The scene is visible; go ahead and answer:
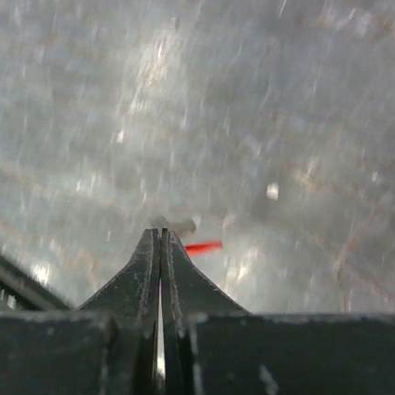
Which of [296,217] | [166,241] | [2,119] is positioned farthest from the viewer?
[2,119]

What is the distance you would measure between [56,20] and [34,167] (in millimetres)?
95

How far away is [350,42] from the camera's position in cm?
21.4

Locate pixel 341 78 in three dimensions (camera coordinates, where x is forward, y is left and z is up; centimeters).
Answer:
(21.9, -7.6, 6.4)

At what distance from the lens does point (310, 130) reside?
0.747ft

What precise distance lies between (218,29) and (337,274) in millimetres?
157

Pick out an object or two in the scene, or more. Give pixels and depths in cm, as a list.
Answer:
- red tag (202, 246): 25.5 cm
- tiny silver key (188, 224): 25.4 cm

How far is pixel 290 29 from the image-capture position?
21.8cm

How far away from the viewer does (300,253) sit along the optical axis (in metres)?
0.245

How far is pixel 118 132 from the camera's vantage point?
9.77 inches

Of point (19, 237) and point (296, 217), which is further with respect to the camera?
point (19, 237)

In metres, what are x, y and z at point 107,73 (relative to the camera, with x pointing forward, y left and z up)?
(0.240, 0.055, 0.076)

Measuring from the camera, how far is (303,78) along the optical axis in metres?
0.222

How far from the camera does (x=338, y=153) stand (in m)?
0.228

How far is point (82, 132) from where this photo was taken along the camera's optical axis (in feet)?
0.828

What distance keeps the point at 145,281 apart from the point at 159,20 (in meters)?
0.180

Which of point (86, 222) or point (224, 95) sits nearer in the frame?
point (224, 95)

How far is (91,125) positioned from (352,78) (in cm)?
15.3
